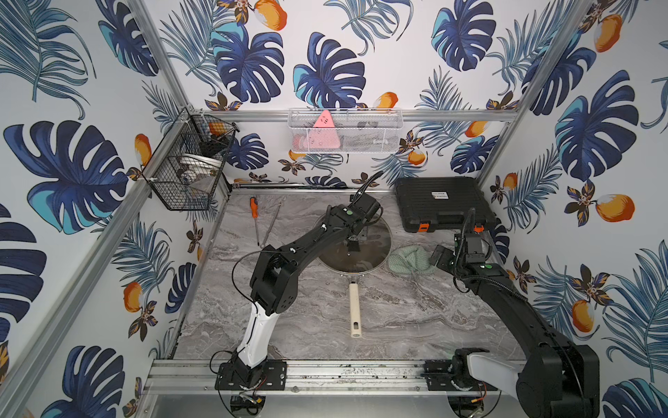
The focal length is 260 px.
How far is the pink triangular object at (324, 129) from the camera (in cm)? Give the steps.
Edge pixels: (324, 110), (324, 148)
Real size ~ 13.1 cm
Size in the image = 148 - 110 = 38 px
Distance from the camera = focal length * real size / size in the image = 260 * 13.1 / 38 = 89.6 cm
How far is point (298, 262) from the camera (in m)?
0.536
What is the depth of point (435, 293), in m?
0.928
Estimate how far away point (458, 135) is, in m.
1.034
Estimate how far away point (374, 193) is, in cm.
129.9
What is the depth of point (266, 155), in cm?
112.8
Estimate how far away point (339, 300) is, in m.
0.909
